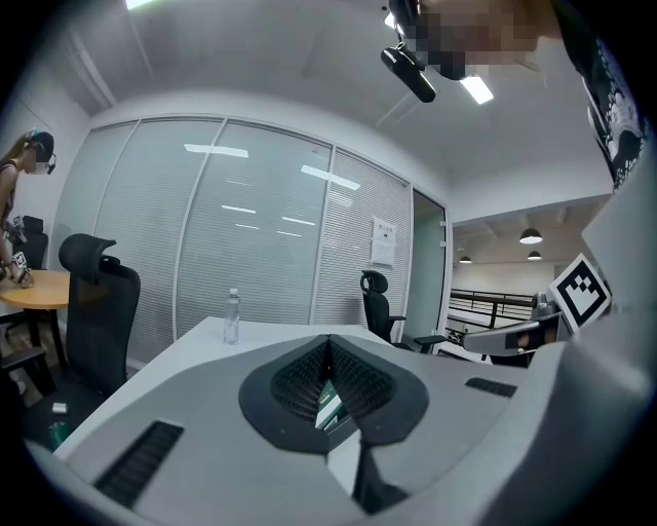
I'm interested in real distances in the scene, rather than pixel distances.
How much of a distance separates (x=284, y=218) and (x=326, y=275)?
58.7 cm

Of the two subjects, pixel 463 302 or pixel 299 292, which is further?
pixel 463 302

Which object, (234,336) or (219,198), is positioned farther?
(219,198)

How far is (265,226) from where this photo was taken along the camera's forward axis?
113.8 centimetres

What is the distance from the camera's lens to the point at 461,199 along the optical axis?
199.1 centimetres

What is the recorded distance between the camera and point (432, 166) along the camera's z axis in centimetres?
200.8

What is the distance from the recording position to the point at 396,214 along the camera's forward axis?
5.359ft

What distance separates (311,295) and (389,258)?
899mm

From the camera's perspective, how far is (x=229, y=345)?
0.526m

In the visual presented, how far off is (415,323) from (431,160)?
2641 mm

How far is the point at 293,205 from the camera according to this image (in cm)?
122.0

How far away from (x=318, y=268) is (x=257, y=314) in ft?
1.991

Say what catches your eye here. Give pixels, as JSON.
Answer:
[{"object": "glass wall", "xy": [382, 243]}]

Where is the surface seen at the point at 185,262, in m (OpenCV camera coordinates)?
(-1.035, 0.005, 0.913)

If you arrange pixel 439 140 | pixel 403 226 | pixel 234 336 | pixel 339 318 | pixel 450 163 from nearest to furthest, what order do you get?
pixel 234 336 < pixel 339 318 < pixel 403 226 < pixel 439 140 < pixel 450 163

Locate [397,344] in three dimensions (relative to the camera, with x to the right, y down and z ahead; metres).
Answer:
(0.703, 0.813, 1.334)

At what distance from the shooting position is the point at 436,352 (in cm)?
189.8

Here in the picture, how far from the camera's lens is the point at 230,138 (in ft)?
3.364
